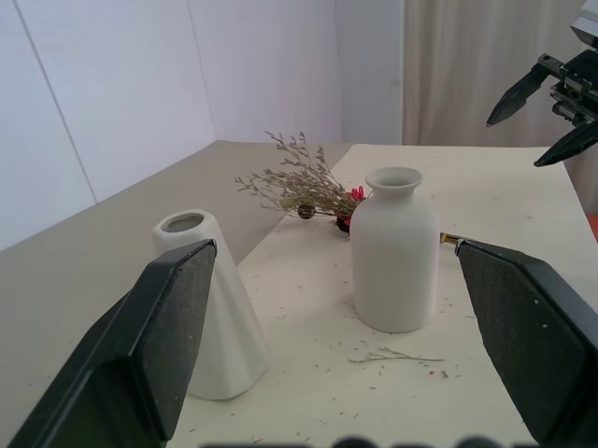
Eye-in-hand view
From the lens, point (218, 389) is about 0.27 m away.
Point (517, 335) sits 0.08 m from the camera.
Of the pair point (98, 180) and point (249, 416), the one farther out is point (98, 180).
